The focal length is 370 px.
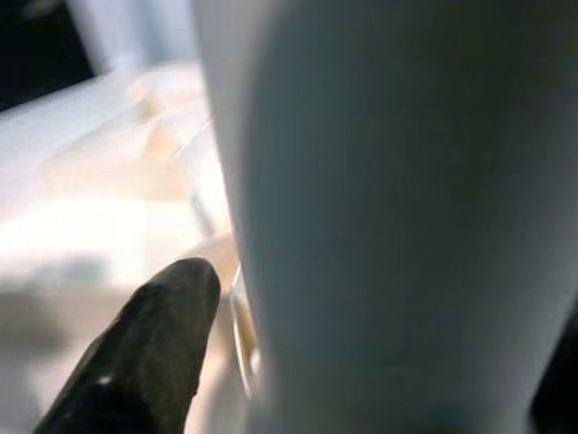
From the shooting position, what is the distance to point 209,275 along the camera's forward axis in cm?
9.2

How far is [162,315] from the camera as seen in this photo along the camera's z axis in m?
0.071

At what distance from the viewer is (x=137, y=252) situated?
0.182 m

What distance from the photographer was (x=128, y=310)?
72mm

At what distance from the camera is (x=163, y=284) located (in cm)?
7.9

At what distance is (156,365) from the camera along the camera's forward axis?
0.210 ft

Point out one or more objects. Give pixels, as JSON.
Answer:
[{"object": "leg", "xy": [389, 208]}]

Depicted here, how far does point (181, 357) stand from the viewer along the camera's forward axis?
2.80 inches
